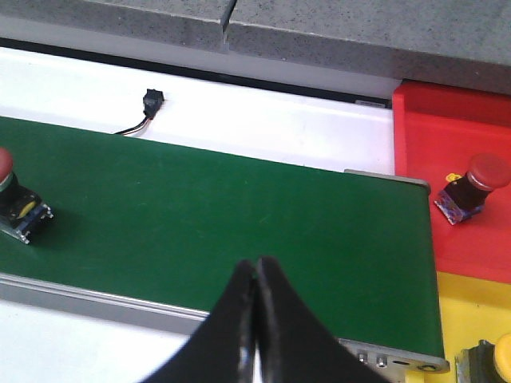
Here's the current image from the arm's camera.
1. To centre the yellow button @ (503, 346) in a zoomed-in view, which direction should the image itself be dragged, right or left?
left
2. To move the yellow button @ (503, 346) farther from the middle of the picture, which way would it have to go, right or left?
right
